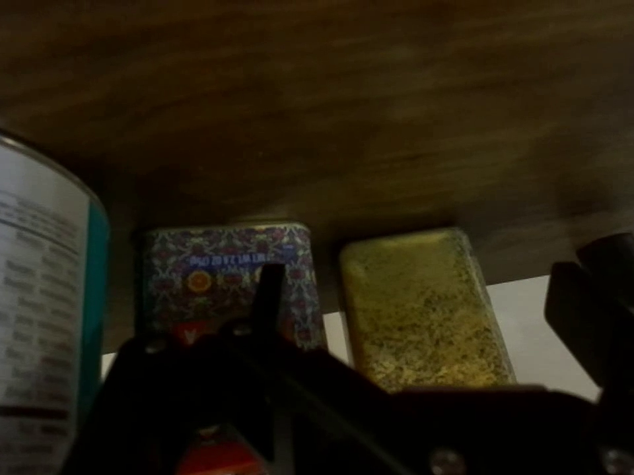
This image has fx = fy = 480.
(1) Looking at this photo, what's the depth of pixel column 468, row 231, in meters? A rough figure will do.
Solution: It's roughly 0.22 meters from the lens.
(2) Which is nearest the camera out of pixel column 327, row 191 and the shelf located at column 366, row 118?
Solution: The shelf located at column 366, row 118, by the look of it.
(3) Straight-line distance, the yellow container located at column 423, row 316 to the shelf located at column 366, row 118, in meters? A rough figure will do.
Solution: 0.08 meters
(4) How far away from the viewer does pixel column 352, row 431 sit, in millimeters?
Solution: Roughly 77 millimeters from the viewpoint.
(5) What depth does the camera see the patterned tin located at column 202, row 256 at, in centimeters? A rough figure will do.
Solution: It's about 17 centimeters away.
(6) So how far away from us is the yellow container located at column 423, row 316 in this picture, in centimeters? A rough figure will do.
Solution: Estimated at 18 centimeters.
